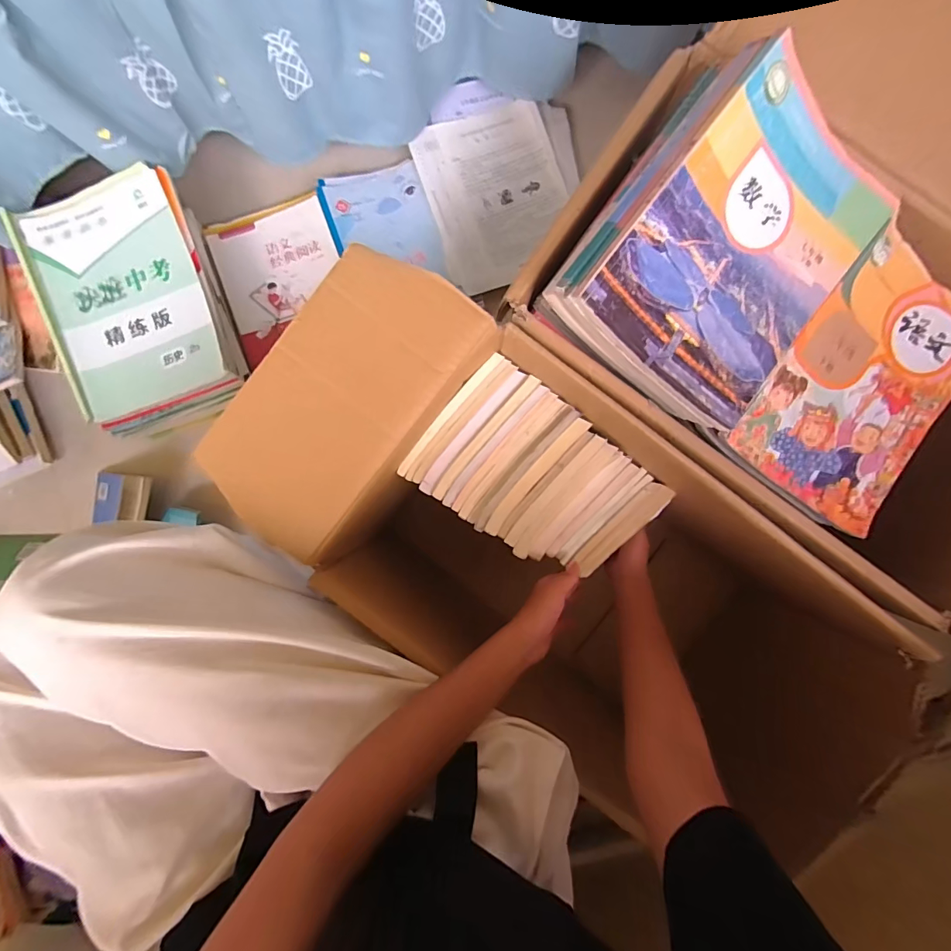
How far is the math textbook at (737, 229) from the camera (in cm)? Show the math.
Endpoints: (801, 65), (601, 333)
Real size ≈ 29.2 cm
Apparent size = √((801 - 601)² + (333 - 65)²) = 334 px
Focal length ≈ 430 px
Distance from the camera = focal length × real size / apparent size = 430 × 29.2 / 334 = 37.6 cm
